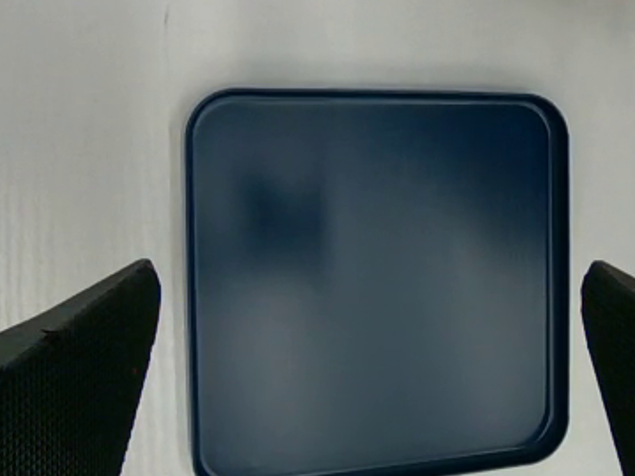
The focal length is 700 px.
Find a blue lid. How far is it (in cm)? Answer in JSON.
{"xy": [377, 234], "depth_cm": 33.0}
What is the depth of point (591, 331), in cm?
14.5
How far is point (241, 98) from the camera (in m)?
0.31
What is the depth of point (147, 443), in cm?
30.5
